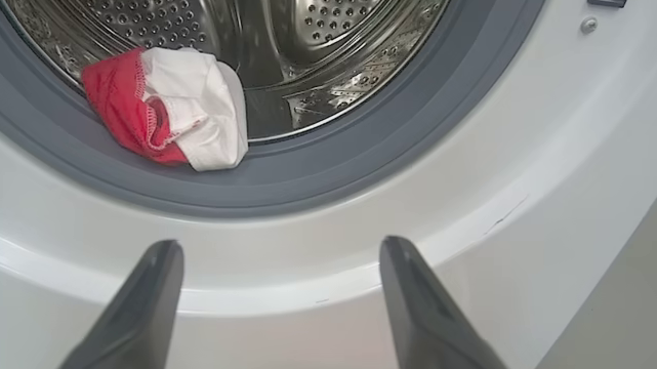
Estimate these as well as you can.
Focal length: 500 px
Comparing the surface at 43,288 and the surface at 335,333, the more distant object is the surface at 335,333.
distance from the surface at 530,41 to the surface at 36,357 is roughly 41 cm
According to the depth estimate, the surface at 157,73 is 35 cm from the camera.
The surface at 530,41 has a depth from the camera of 30 cm.
